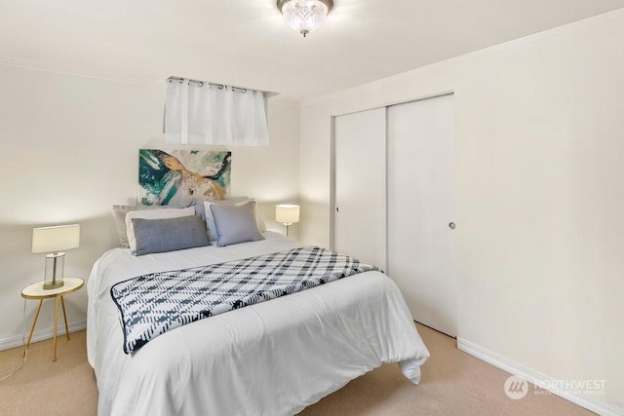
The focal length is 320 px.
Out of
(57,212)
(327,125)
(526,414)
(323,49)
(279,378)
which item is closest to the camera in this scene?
(279,378)

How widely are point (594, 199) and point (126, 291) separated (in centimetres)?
274

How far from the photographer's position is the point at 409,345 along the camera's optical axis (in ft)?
6.61

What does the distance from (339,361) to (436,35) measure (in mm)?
2117

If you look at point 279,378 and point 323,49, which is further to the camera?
point 323,49

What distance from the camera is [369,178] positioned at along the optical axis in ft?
11.0

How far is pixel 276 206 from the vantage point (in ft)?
12.8

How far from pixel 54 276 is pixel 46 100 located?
1443 mm

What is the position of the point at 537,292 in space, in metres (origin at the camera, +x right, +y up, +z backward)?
(1.50, -0.56, -2.10)

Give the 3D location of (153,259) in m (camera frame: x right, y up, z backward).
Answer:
(-1.21, -0.40, -2.42)

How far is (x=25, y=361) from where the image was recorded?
2346 millimetres

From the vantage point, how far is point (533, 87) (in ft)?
6.84

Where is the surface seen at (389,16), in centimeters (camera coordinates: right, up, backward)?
(44, 109, -179)

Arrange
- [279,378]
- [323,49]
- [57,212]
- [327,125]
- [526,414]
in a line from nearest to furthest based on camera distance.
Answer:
1. [279,378]
2. [526,414]
3. [323,49]
4. [57,212]
5. [327,125]

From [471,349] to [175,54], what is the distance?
3195mm

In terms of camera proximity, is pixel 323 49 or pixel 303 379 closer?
pixel 303 379

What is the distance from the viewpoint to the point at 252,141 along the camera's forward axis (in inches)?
140

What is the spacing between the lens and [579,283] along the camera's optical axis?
6.30 ft

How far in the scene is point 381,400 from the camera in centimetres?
194

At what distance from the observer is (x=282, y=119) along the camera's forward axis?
3994 mm

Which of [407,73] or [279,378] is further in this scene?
[407,73]

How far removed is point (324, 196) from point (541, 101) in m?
2.30

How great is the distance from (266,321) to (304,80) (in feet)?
7.71
